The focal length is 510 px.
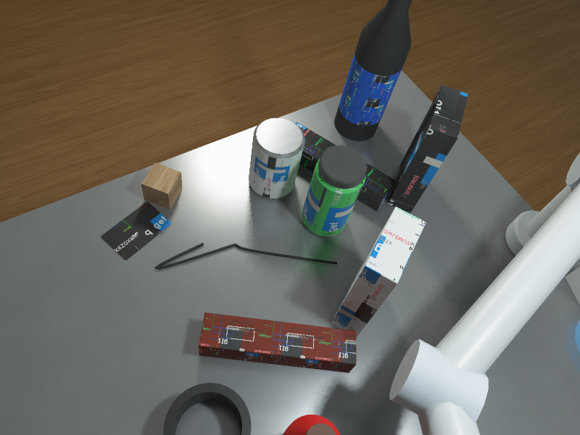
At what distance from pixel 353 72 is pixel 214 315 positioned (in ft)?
1.38

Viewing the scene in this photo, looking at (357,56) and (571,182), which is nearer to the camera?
(571,182)

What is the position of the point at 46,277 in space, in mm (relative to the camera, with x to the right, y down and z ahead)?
(-325, 80, 679)

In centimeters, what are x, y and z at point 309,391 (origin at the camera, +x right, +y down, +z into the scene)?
(2.4, 22.1, 64.7)

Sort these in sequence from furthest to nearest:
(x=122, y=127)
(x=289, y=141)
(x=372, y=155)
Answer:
(x=122, y=127) > (x=372, y=155) > (x=289, y=141)

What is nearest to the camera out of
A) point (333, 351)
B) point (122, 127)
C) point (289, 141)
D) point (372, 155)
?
point (333, 351)

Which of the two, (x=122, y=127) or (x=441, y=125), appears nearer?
(x=441, y=125)

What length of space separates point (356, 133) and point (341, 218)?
203 mm

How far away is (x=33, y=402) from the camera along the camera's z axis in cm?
59.8

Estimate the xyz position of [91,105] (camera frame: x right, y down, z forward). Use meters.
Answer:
(-0.645, -0.364, 1.653)

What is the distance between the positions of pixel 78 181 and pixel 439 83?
1.33 metres

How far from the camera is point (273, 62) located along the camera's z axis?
1873 mm

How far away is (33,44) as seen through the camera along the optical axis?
5.769ft

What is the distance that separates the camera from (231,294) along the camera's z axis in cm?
70.1

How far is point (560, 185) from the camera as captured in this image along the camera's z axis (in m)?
1.75

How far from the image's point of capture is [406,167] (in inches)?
29.63

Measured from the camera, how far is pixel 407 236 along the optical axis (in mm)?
575

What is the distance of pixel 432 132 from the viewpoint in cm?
66.7

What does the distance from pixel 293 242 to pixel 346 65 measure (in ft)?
4.36

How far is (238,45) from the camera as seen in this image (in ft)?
6.22

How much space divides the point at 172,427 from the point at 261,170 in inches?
14.17

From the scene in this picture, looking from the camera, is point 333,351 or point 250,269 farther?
point 250,269

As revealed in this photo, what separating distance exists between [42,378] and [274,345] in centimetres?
28.2
